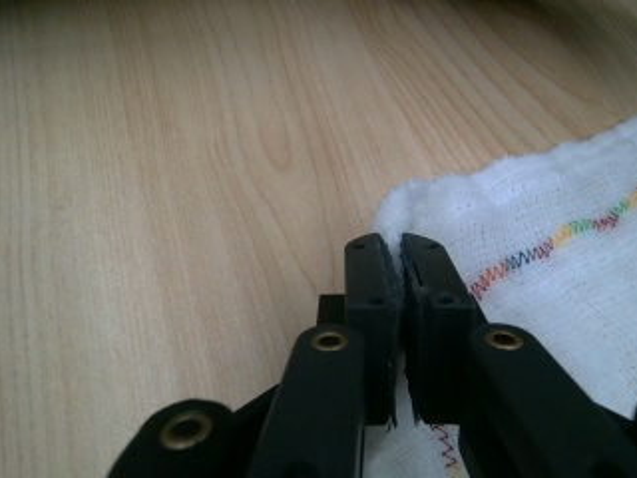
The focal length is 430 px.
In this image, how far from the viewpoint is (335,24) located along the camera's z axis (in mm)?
175

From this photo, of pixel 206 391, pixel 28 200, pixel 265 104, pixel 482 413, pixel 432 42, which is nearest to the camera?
pixel 482 413

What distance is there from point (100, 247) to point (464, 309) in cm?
10.2

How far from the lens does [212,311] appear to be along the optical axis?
12.0 centimetres

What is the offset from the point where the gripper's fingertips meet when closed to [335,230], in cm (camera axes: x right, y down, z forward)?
(-1.3, -0.9, 2.1)

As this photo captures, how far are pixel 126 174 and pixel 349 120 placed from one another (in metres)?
0.075

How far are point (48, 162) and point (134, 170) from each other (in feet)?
0.083

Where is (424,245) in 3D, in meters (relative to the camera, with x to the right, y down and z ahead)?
(0.025, 0.002, 0.098)

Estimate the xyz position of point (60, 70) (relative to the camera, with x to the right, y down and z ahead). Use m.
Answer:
(-0.088, -0.058, 0.155)

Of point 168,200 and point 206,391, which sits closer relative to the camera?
point 206,391

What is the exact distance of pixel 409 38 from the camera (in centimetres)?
17.5

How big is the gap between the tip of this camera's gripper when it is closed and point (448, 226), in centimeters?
2.3

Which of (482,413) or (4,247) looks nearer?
(482,413)

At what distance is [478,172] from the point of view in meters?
0.135

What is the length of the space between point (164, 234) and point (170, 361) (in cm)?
3.7

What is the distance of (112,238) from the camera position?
128 mm

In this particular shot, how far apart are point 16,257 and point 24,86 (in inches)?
2.51

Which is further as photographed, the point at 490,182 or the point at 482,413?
the point at 490,182

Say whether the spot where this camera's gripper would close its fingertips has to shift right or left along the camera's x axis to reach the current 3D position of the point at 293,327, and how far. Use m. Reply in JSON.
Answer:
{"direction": "left", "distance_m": 0.025}

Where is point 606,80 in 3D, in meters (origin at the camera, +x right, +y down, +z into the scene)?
(0.122, -0.067, 0.172)

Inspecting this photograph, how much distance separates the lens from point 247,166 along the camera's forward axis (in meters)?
0.142

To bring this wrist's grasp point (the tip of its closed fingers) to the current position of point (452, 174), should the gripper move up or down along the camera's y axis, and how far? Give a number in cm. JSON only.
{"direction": "up", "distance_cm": 2.8}

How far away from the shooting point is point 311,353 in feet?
0.221

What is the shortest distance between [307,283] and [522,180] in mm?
75

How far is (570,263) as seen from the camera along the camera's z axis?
0.114m

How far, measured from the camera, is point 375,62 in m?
0.167

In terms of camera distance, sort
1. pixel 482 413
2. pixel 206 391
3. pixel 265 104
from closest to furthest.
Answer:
pixel 482 413 < pixel 206 391 < pixel 265 104
